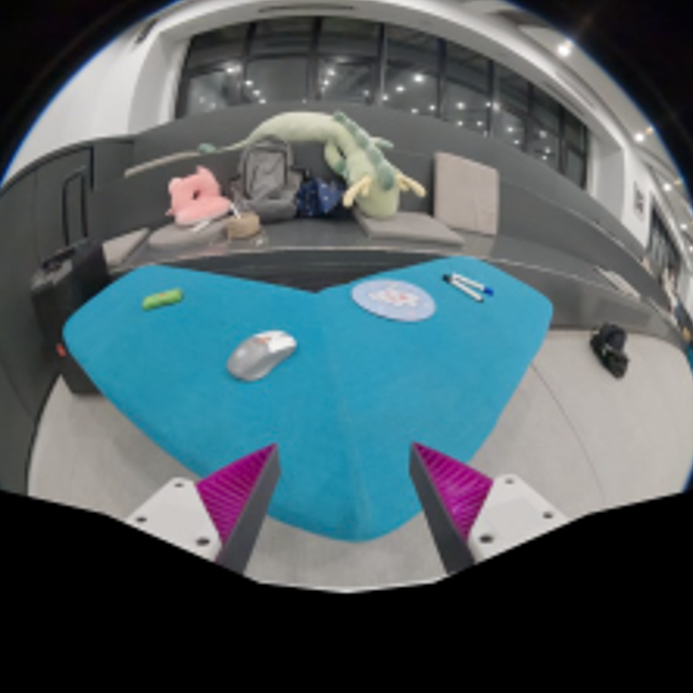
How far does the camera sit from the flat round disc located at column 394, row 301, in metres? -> Approximately 0.622 metres
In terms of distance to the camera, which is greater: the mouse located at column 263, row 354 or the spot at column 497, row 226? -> The spot at column 497, row 226
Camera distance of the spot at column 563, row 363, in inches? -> Approximately 45.6 inches
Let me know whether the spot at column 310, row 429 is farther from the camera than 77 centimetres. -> No
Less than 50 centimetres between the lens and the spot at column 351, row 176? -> No
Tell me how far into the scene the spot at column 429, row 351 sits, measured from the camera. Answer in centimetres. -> Approximately 49.4 centimetres
